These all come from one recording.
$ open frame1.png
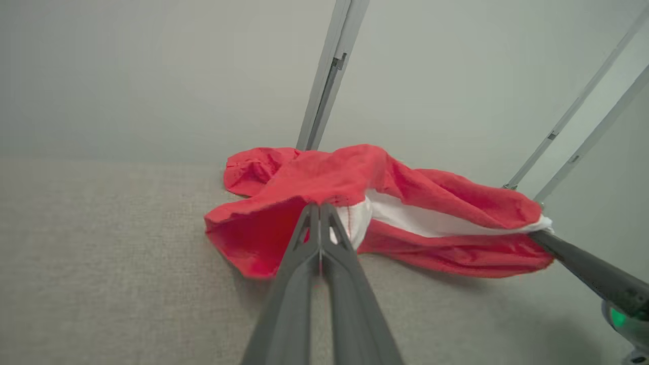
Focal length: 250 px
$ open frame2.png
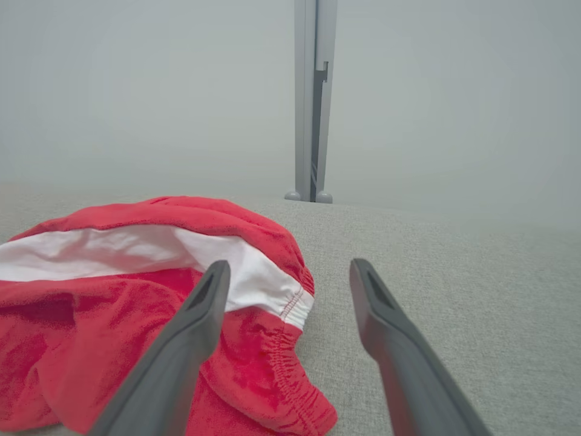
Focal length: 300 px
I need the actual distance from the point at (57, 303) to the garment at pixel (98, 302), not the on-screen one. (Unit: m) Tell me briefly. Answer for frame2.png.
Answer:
My estimate is 0.031 m.
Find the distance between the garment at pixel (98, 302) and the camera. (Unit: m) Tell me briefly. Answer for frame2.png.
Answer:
Close to 0.153 m.
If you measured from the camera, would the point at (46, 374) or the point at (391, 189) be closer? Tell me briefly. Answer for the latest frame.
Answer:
The point at (46, 374) is the nearer one.
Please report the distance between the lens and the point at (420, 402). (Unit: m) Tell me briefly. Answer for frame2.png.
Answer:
Looks like 0.058 m.
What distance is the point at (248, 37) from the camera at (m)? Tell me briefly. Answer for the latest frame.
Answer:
Its depth is about 0.569 m.
